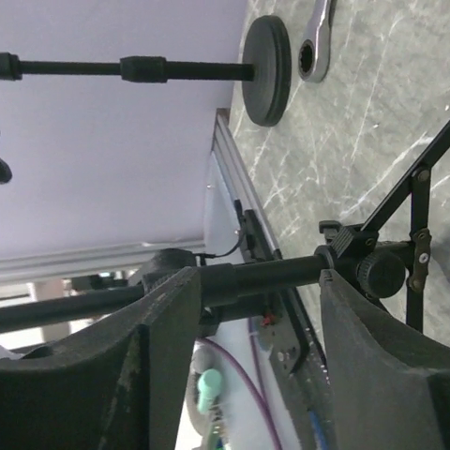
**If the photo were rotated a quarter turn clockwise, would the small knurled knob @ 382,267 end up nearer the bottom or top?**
Bottom.

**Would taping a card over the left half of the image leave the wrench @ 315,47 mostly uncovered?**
Yes.

